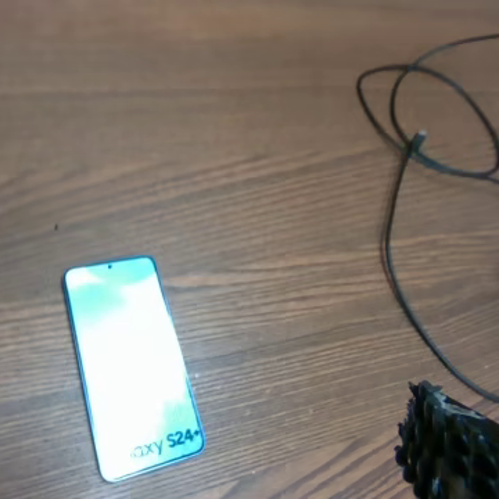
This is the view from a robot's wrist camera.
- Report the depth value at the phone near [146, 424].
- 32 cm
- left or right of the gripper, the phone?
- left
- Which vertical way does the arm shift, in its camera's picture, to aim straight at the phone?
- down
